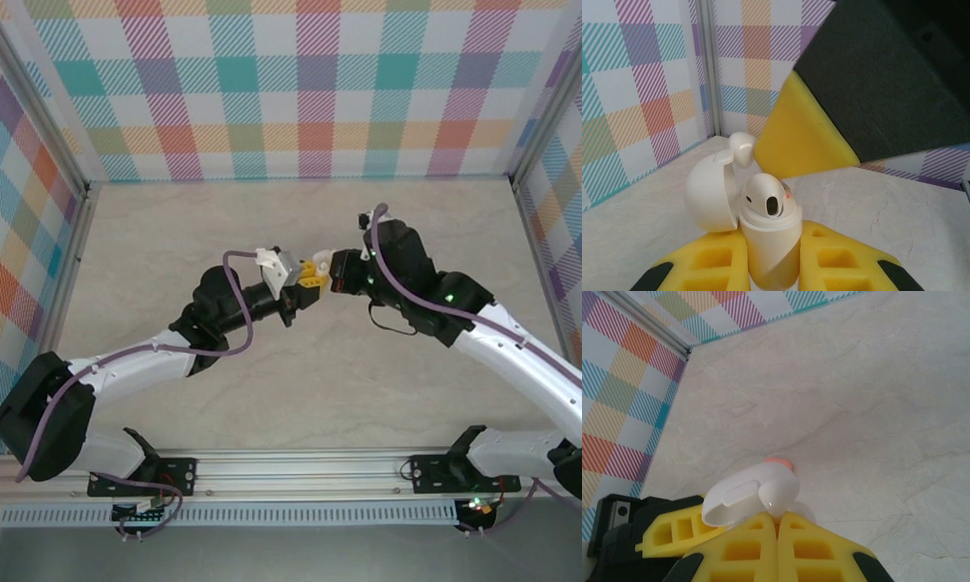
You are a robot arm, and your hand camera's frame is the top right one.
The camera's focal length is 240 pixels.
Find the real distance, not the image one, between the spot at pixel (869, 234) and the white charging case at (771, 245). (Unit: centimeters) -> Approximately 41.6 cm
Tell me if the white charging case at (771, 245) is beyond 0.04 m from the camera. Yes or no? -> Yes
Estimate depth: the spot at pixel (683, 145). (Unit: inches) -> Approximately 29.0 in
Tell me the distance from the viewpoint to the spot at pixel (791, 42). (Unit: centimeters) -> Approximately 63.6 cm
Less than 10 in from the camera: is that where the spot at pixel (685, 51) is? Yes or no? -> No
